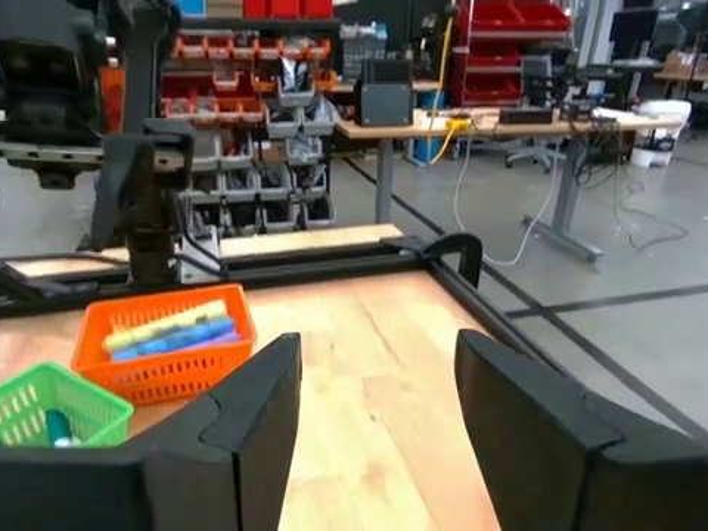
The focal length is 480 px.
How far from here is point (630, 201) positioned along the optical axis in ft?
12.469

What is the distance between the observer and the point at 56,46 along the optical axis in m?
0.261

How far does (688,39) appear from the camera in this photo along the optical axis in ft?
16.408

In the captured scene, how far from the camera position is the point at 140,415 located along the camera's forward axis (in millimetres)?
393

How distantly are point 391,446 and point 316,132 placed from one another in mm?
1911

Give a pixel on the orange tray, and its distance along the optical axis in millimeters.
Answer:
[167,347], 423 millimeters

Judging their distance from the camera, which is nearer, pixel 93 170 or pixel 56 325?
pixel 93 170

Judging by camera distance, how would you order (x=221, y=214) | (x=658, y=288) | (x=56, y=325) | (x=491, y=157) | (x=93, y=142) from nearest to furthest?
(x=93, y=142)
(x=56, y=325)
(x=221, y=214)
(x=658, y=288)
(x=491, y=157)

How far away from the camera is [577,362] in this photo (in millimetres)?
1919

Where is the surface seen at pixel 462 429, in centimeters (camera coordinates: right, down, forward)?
(8.8, 13.5, 39.4)

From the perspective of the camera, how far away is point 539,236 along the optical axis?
10.241 feet

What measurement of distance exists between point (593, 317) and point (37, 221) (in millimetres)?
3100

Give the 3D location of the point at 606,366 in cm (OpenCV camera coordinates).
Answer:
(97.9, 39.3, 190.3)

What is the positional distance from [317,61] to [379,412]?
6.486ft

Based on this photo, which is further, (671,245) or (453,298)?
(671,245)

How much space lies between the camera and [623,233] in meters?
3.189

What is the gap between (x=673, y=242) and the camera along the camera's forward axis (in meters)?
3.066

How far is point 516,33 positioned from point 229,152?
3.581 meters
